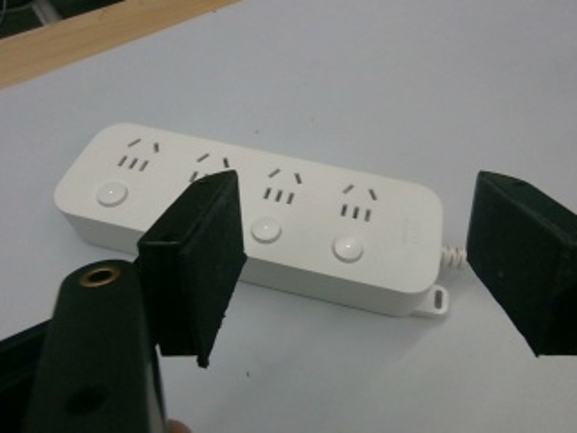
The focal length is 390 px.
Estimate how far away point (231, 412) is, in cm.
18.0
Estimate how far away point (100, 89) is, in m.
0.30
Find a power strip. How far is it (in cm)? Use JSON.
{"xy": [343, 226], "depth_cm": 20.3}
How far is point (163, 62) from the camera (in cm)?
31.7
